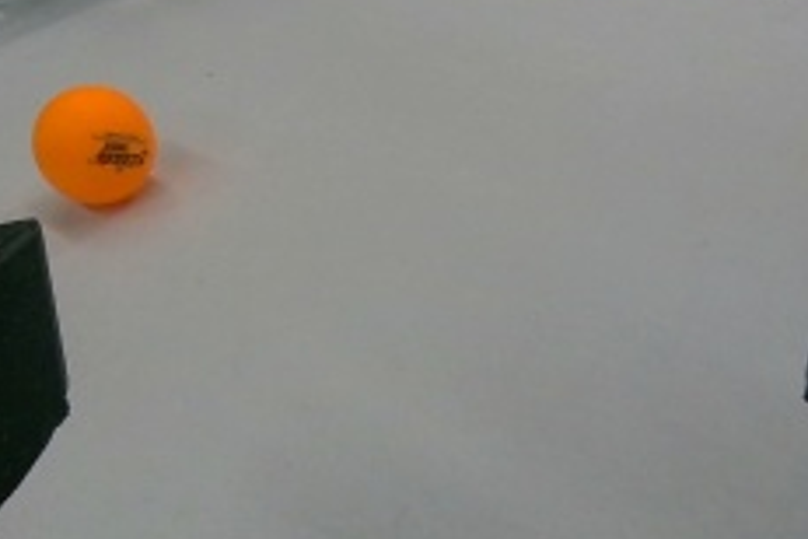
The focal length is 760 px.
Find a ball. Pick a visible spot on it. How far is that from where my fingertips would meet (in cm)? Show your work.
Where the fingertips would meet: at (440, 302), depth ≈ 11.2 cm
Ball: at (96, 145), depth ≈ 24.7 cm
Forward = object depth - fingertip depth = 24.7 - 11.2 = 13.5 cm
Right of the fingertips ≈ -10.1 cm
Down from the fingertips ≈ -4.3 cm
Straight-line distance = √(forward² + right² + down²) = √(13.5² + (-10.1)² + (-4.3)²) = 17.4 cm
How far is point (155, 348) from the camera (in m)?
0.208
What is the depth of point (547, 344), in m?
0.193
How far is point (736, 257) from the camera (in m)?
0.211
